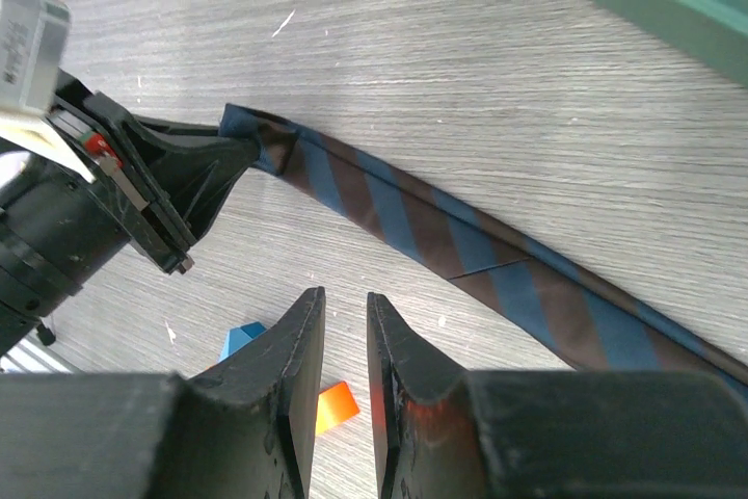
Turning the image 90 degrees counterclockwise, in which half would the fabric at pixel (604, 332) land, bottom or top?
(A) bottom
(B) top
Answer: (B) top
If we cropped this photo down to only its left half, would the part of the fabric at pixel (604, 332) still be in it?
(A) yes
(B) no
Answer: (B) no
